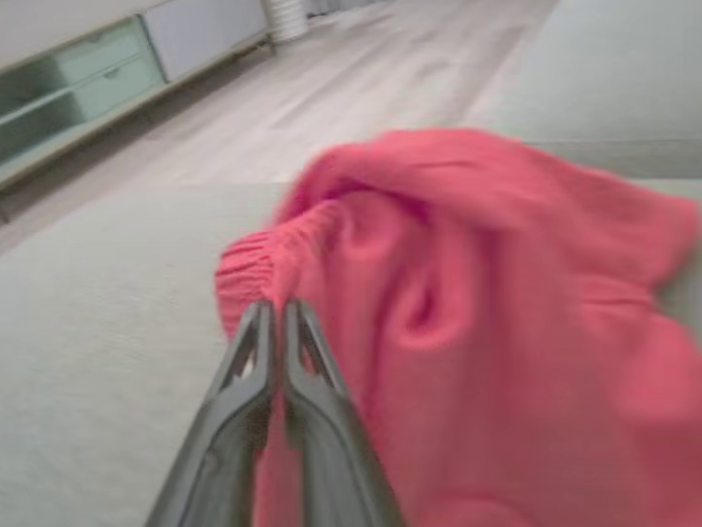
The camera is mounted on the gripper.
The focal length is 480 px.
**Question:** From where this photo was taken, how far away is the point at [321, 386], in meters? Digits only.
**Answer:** 0.078

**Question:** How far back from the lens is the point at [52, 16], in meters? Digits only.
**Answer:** 1.992

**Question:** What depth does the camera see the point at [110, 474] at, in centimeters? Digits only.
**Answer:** 18.8

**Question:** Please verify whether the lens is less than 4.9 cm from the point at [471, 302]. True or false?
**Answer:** False.

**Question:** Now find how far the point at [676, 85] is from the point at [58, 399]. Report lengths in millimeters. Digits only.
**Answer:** 529

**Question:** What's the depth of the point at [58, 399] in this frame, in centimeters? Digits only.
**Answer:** 23.4

